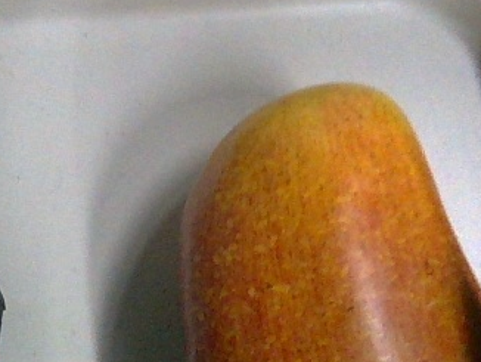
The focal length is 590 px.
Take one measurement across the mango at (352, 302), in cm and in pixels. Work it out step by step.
True size ≈ 5.1 cm
Opposite edges: (187, 319), (480, 290)
Apparent size = √((480 - 187)² + (319 - 290)²) = 294 px
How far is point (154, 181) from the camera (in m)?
0.16
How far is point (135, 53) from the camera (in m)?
0.17
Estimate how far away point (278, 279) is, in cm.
9.5
